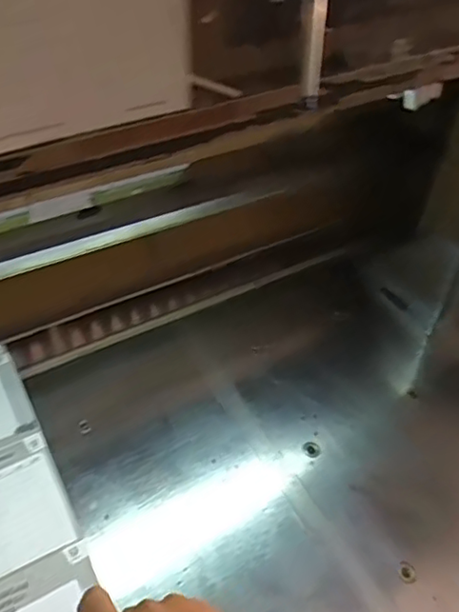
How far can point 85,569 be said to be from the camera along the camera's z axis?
47.7 centimetres

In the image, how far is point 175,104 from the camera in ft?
0.98

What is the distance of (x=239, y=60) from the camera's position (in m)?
0.33

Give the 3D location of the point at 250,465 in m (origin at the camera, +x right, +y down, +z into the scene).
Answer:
(0.020, 0.155, 0.605)

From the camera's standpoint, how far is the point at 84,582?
1.542ft

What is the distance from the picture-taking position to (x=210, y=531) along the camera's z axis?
1.837ft

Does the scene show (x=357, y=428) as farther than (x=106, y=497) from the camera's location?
Yes

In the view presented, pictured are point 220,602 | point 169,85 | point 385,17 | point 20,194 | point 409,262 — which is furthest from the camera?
point 409,262

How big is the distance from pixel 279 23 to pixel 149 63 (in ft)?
0.27

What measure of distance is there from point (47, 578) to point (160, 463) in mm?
159

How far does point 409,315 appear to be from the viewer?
760mm

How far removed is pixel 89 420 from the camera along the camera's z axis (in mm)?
634

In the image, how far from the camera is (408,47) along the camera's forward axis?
0.39m

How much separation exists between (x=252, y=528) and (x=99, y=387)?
21.4cm

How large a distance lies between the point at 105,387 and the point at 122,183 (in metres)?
0.25

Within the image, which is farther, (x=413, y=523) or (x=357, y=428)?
(x=357, y=428)

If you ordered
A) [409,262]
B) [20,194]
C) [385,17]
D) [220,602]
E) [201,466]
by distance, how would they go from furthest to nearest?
1. [409,262]
2. [201,466]
3. [220,602]
4. [20,194]
5. [385,17]

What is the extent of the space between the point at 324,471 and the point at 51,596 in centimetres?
27.5

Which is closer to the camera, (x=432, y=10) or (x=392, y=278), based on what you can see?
(x=432, y=10)

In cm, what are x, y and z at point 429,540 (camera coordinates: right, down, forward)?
(17.9, 20.9, 56.9)

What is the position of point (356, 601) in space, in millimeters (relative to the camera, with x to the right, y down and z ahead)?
(107, 249, 537)

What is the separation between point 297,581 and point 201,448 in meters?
0.15

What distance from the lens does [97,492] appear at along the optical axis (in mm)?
574
